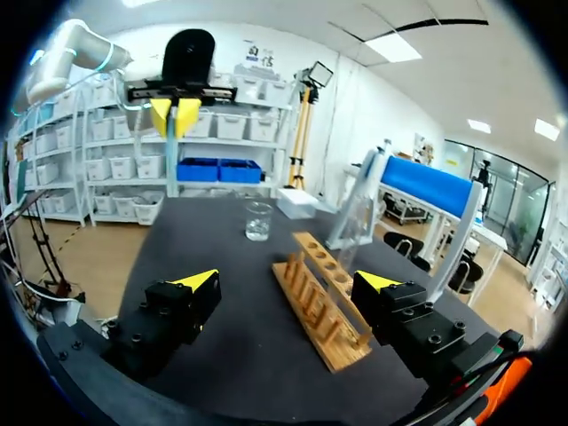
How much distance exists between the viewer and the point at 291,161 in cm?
182.3

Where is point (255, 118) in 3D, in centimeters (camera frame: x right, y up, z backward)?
(-30.7, 83.1, -160.3)

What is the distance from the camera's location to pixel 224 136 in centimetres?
157.4

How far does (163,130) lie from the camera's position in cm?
12.1

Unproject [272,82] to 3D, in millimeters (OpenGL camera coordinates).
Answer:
(-159, 1242, -1575)

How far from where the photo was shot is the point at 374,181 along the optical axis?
0.38 meters

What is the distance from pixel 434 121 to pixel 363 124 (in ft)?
9.77

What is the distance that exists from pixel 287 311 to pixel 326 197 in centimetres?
281.5

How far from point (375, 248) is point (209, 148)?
2.16 metres

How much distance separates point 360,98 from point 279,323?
327.5 centimetres

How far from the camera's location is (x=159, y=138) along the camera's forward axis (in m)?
1.38

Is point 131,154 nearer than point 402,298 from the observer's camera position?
No

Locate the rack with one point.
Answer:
[321, 302]

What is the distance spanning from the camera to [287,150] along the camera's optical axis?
74.33 inches

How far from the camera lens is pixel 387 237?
1.14 m

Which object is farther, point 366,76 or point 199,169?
point 366,76

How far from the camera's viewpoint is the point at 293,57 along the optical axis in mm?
1954

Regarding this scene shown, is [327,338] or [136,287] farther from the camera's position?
[136,287]
